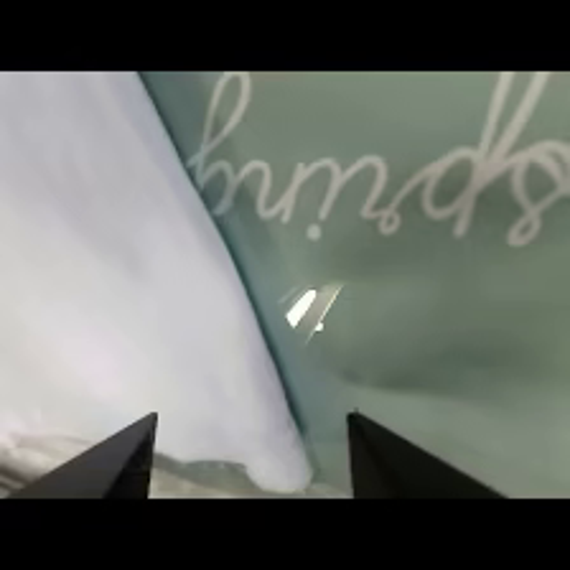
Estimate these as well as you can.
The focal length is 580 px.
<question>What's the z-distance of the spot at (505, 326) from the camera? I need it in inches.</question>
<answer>5.3 in.</answer>
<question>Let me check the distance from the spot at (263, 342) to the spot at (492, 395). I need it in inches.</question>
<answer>2.6 in.</answer>
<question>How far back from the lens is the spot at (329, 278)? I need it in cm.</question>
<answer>15.3 cm.</answer>
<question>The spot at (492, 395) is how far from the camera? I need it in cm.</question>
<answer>14.7 cm.</answer>
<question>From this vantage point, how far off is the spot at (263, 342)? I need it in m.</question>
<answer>0.177 m.</answer>
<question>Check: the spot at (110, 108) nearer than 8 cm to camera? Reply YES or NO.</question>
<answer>NO.</answer>
